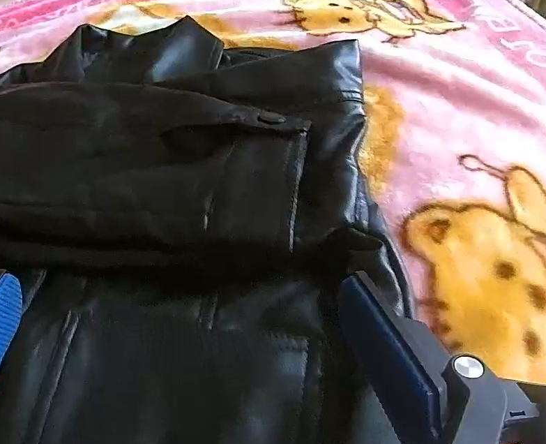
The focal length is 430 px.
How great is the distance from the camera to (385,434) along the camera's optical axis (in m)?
0.16

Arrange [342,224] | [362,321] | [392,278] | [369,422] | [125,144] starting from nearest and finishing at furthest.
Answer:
[362,321] → [369,422] → [392,278] → [342,224] → [125,144]

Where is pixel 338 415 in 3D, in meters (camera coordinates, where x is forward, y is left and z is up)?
(0.172, -0.032, -0.084)

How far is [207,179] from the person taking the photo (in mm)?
238

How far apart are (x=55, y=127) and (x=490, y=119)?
1.158ft

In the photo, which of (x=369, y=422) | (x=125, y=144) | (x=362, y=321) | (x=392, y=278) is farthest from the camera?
(x=125, y=144)

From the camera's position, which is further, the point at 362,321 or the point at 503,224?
the point at 503,224

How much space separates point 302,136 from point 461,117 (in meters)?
0.16

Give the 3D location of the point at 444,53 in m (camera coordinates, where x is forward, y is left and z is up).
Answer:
(0.387, -0.181, 0.160)

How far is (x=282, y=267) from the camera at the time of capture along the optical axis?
0.777 ft

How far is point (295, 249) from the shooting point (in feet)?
0.78

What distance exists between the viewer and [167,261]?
0.777 feet

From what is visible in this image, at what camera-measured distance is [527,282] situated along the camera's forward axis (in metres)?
0.22

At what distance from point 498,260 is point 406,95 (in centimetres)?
17.3

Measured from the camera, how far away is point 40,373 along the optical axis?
190 mm

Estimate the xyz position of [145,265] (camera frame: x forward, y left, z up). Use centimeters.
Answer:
(23.7, 7.2, -2.6)

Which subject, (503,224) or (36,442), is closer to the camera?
(36,442)

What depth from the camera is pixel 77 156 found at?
0.903ft

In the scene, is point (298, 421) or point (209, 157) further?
point (209, 157)

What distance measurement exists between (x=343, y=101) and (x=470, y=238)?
0.13 meters

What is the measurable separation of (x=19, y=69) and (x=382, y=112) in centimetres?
37.0

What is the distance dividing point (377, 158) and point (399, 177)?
0.02 meters

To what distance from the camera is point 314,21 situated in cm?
44.6
